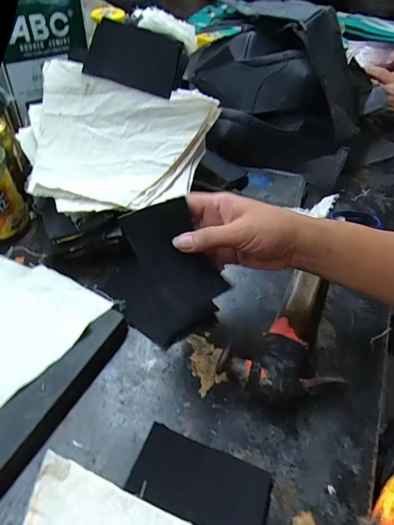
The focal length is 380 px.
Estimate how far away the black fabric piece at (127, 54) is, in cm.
44.9
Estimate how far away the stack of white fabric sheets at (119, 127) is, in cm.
45.4
